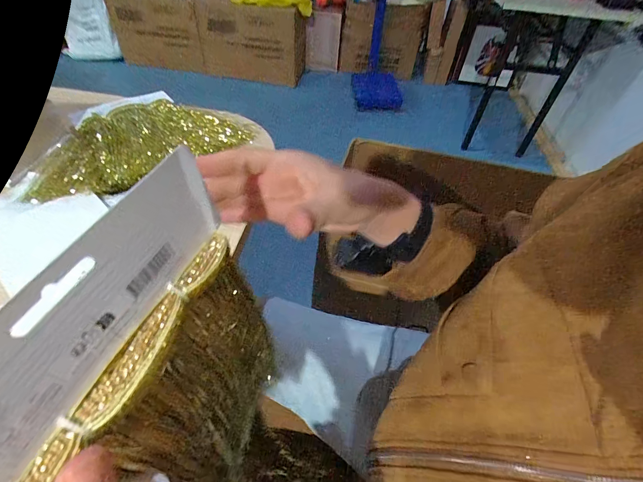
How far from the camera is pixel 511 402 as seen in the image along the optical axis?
0.244 meters

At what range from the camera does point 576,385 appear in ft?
0.727

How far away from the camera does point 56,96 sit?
67.5 centimetres

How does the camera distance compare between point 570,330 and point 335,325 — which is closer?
point 570,330

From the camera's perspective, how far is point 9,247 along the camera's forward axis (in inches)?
15.25

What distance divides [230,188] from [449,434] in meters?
0.265

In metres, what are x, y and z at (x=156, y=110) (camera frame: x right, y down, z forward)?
(-0.286, -0.226, 0.574)

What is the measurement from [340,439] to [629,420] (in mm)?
357

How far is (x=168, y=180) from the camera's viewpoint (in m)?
0.158

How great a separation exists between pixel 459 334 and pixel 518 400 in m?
0.061

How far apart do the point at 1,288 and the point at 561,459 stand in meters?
0.529

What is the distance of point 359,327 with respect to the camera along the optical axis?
0.549m

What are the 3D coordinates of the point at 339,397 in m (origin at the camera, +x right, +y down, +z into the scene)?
(0.026, 0.228, 0.483)

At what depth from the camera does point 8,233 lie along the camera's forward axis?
1.312ft

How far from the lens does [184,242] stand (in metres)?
0.175

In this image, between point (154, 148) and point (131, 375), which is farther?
point (154, 148)

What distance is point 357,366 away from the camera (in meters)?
0.501

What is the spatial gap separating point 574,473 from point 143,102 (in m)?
0.737

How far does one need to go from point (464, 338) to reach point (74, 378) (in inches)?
10.44

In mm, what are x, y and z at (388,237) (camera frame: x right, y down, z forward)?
(65, -4, 321)

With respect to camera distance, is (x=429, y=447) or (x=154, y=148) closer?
(x=429, y=447)

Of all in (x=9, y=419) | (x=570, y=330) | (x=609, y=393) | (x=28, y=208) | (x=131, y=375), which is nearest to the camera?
(x=9, y=419)

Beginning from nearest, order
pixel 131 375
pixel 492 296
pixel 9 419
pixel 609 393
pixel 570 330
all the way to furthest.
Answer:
pixel 9 419 < pixel 131 375 < pixel 609 393 < pixel 570 330 < pixel 492 296
